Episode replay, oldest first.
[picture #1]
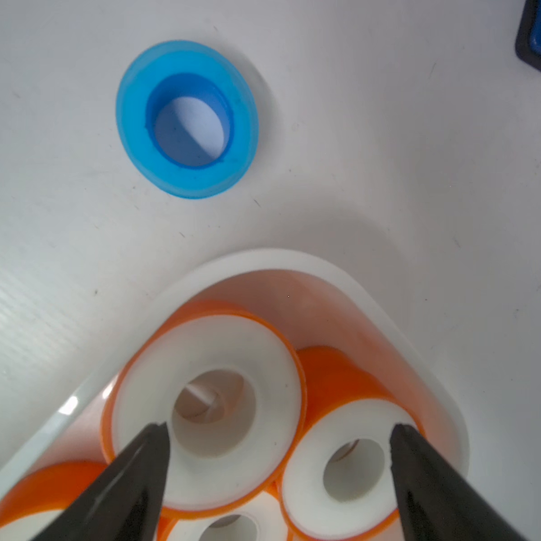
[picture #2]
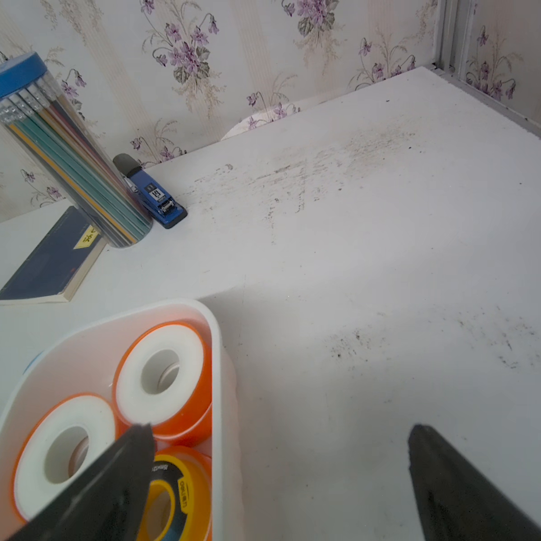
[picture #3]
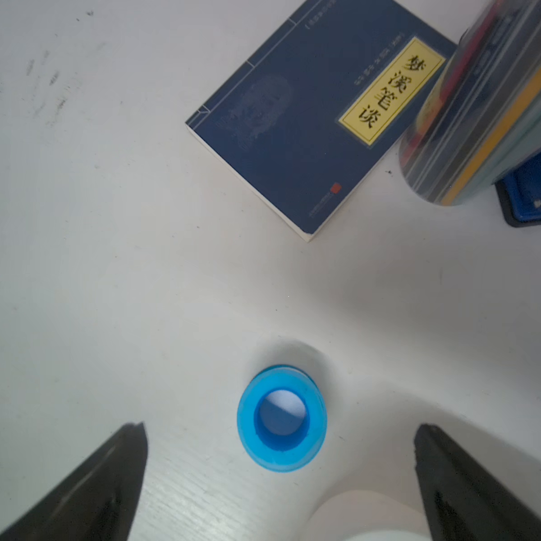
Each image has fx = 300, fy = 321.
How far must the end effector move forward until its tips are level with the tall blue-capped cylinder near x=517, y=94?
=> about 3.4 inches
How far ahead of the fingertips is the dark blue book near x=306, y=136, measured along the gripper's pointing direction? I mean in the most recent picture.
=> about 7.2 inches
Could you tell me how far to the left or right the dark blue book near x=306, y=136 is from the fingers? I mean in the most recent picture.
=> right 0.9 inches
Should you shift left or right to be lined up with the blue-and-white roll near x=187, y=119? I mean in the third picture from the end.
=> left
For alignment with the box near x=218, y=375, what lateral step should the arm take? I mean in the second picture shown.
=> left 1.4 inches
